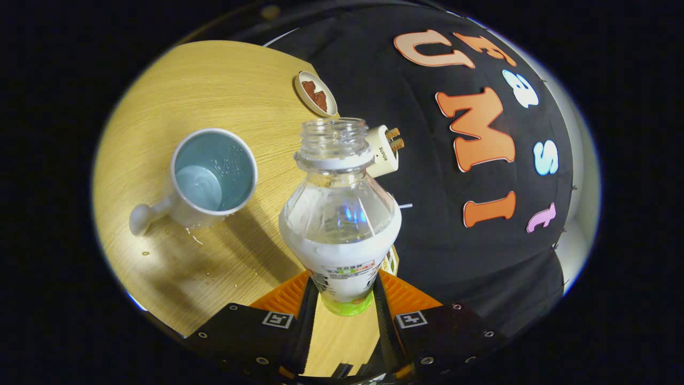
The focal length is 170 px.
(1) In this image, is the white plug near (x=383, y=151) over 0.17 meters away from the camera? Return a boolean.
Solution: true
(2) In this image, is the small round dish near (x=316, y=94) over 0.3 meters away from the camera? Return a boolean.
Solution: true
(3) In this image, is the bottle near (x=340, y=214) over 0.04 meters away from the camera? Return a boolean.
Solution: true
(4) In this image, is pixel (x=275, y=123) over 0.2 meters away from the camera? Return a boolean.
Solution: true
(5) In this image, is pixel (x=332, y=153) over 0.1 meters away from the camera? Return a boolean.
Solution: false
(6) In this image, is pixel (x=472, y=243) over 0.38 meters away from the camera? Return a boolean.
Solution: true
